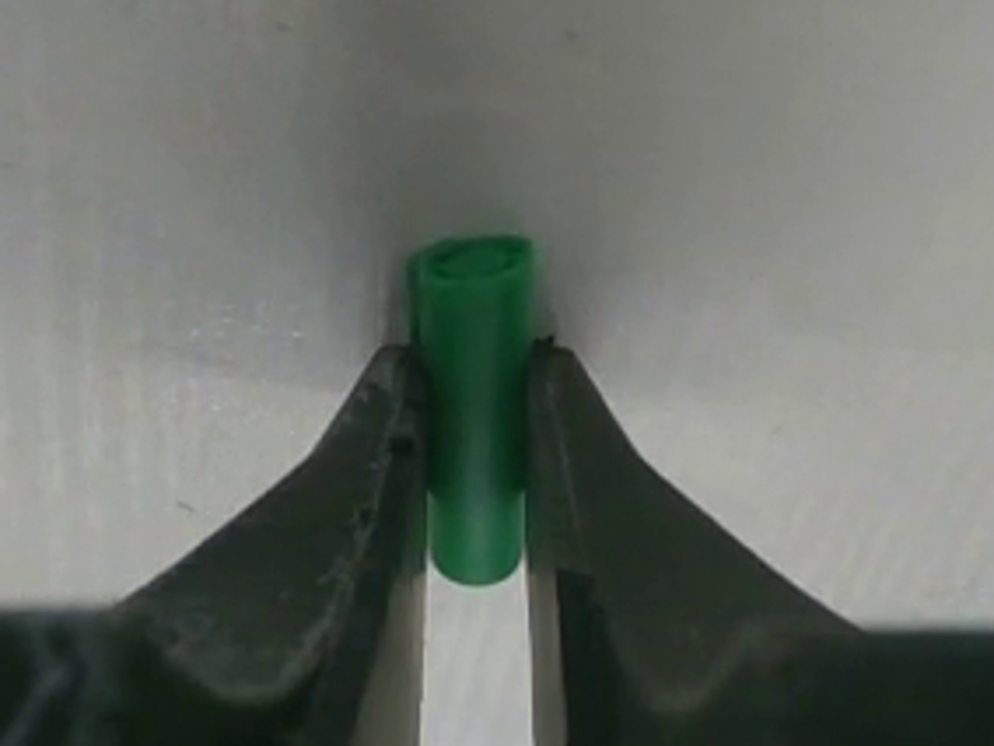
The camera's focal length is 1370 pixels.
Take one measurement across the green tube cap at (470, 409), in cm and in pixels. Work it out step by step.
Real span ≈ 3.8 cm
Edges: (470, 239), (470, 583)
Apparent span = 583 − 239 = 344 px
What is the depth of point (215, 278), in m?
0.15
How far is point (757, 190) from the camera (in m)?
0.14
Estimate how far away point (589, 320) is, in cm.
14.7
